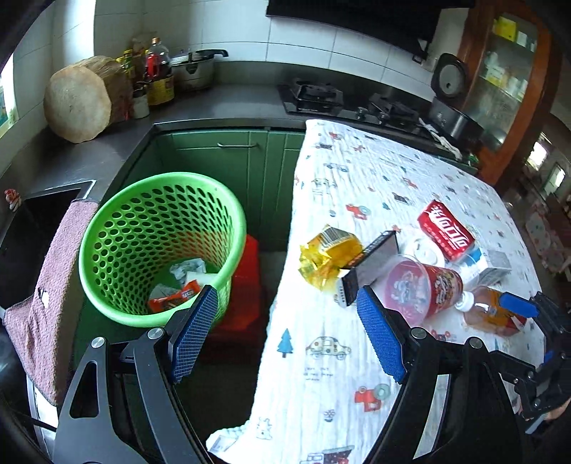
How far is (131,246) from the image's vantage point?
35.2 centimetres

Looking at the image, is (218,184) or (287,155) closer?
(218,184)

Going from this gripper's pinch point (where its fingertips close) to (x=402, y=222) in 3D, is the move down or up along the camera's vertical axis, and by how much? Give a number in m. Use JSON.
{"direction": "up", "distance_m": 0.049}

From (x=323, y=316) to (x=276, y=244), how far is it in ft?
2.93

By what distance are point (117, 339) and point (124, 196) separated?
30.2 centimetres

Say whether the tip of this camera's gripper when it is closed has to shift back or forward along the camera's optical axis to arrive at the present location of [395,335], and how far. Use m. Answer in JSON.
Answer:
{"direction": "back", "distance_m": 0.060}

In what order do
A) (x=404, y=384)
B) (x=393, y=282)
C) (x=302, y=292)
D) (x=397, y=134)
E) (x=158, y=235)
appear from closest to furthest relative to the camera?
(x=404, y=384) → (x=393, y=282) → (x=302, y=292) → (x=158, y=235) → (x=397, y=134)

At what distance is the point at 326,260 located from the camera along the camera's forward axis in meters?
0.23

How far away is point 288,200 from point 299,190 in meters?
0.49

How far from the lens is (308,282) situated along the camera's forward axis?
0.26 metres

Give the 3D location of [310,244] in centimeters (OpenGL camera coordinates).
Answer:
(2.5, -1.5, -24.3)

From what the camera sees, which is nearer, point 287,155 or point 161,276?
point 161,276

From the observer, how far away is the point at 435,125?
2.847 ft

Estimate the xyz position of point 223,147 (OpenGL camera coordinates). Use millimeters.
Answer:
(-211, 273, -670)

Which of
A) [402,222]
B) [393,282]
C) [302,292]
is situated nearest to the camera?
[393,282]

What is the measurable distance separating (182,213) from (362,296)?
0.39m

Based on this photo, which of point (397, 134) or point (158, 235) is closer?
point (158, 235)

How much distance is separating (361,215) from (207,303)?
1.016ft

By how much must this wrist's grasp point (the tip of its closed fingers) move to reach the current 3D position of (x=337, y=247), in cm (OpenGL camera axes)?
(5.5, 1.5, -10.9)

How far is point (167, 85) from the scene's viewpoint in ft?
1.94

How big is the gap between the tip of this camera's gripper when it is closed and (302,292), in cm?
13.3

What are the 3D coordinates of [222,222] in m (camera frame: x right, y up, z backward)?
(-0.113, 0.014, -0.368)

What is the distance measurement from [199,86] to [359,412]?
109.2 cm

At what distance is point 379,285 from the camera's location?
256 mm

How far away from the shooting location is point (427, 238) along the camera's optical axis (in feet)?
1.12

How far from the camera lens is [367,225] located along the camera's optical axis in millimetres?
344

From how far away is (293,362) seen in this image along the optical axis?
201 mm
